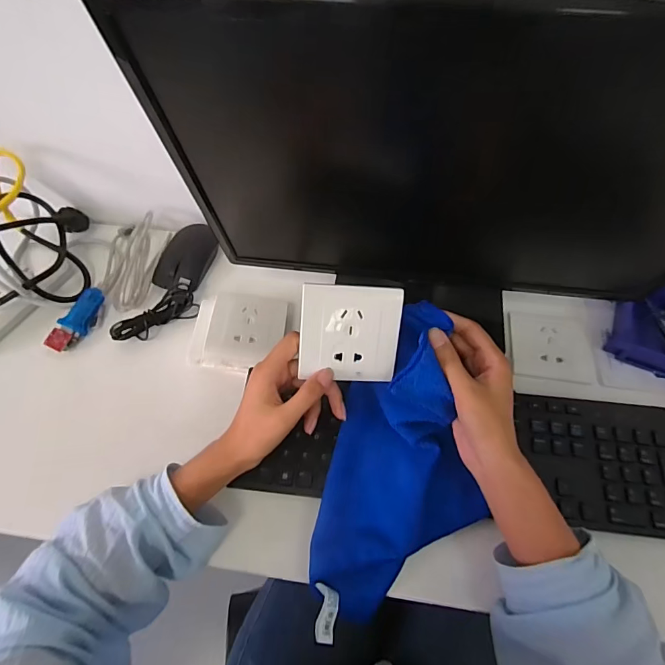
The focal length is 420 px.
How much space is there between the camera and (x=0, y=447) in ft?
1.530

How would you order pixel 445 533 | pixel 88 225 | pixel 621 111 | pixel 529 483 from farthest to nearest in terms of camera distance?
pixel 88 225
pixel 621 111
pixel 445 533
pixel 529 483

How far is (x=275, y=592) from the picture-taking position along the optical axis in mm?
569

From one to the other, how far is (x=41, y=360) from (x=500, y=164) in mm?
616

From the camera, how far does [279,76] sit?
540 millimetres

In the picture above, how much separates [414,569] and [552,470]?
163mm

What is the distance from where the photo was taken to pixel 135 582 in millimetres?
353

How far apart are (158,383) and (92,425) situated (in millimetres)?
84

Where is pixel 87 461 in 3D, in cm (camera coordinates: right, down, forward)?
(-27.5, 14.5, 47.5)

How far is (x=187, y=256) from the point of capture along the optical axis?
53.9 centimetres

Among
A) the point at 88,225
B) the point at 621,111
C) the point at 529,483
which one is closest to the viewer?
the point at 529,483

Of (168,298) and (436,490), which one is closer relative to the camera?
(436,490)

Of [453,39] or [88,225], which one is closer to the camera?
[453,39]

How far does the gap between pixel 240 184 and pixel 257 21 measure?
0.186 metres

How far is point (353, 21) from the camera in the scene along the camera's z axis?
0.528 metres

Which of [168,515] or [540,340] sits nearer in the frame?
[168,515]

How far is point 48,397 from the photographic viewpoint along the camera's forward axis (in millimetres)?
485

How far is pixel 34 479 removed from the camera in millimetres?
458

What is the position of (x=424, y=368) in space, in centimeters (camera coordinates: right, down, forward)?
(7.9, 3.1, 36.3)

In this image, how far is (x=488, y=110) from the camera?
1.767 feet

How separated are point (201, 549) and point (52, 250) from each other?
0.433m

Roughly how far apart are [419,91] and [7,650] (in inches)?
27.12

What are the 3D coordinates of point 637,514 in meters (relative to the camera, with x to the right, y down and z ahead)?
(0.281, 0.167, 0.389)
